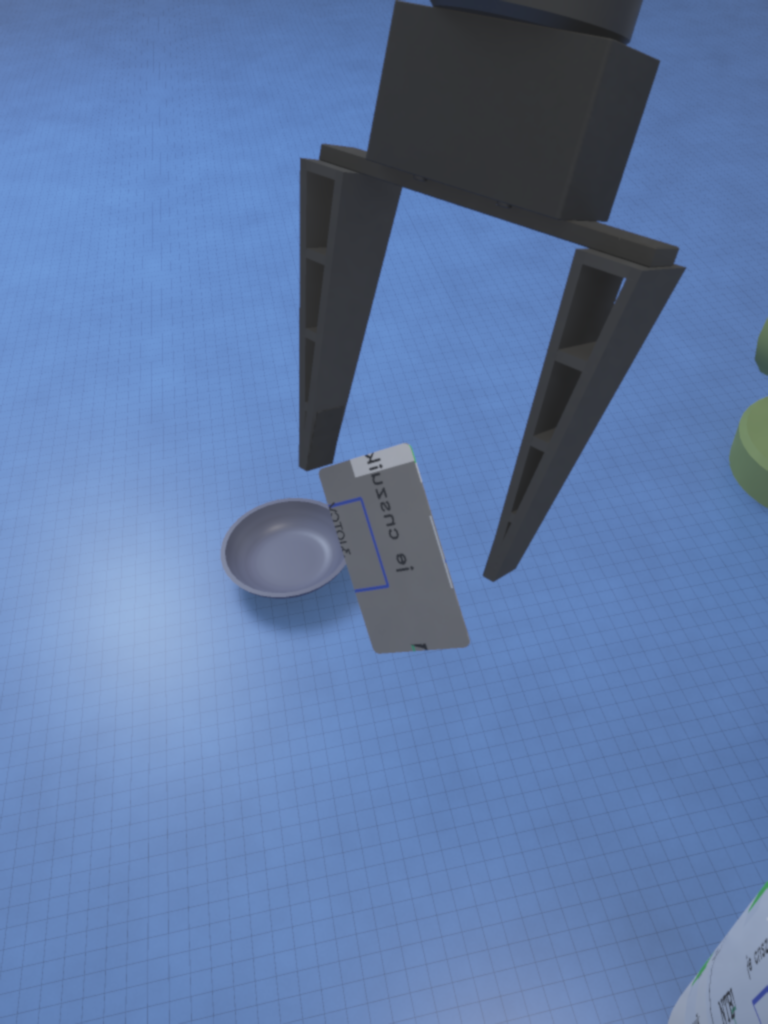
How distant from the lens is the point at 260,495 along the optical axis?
1.877 feet

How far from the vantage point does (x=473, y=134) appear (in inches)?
9.80

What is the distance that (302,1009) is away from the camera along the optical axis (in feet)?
1.137

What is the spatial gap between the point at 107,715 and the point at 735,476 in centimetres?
43.0

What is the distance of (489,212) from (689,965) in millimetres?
322

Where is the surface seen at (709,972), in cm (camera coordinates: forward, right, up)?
(28.0, 11.3, -16.0)

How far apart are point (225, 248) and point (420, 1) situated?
918mm

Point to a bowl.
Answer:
(283,549)

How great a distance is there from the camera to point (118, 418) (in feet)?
2.111

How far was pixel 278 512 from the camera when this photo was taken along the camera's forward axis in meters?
0.541

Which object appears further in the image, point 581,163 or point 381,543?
point 381,543

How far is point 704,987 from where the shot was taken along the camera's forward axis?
0.282 m

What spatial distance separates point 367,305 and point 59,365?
46.5 centimetres

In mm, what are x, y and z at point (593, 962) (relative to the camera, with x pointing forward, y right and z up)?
(353, 92, -197)

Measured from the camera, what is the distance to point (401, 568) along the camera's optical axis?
33.7 cm

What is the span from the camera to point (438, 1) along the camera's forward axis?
0.237 m
